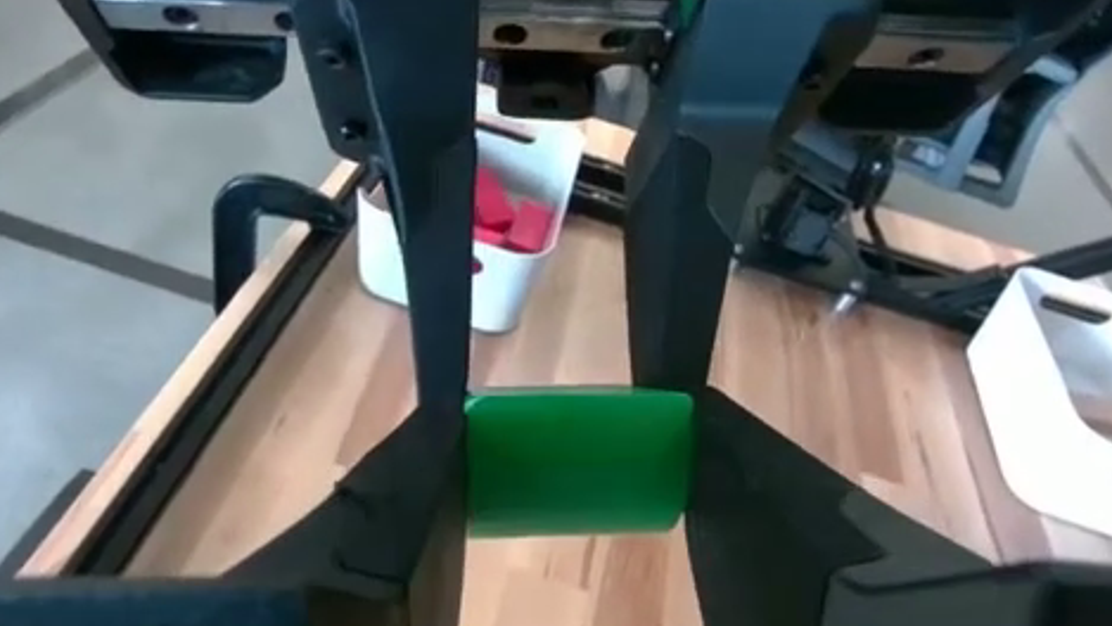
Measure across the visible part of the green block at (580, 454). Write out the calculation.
True span ≈ 1.9 cm
Endpoints: (579, 386), (582, 533)
Span in pixels = √((582 − 579)² + (533 − 386)²) = 147 px
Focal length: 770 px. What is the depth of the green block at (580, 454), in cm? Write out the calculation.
Depth = focal length × true span / span in pixels = 770 × 1.9 / 147 = 10.0 cm
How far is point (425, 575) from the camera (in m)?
0.068
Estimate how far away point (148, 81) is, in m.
0.175
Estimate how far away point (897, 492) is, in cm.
53.0
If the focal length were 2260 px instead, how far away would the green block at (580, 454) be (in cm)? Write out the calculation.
Depth = focal length × true span / span in pixels = 2260 × 1.9 / 147 = 29.2 cm
